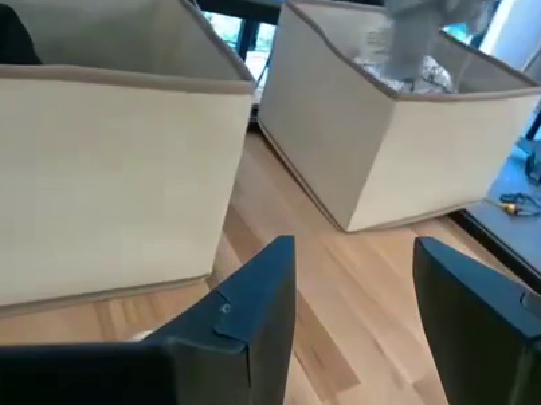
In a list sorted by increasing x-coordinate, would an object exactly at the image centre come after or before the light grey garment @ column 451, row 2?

Before.

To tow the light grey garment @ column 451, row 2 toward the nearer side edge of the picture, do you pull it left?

No.

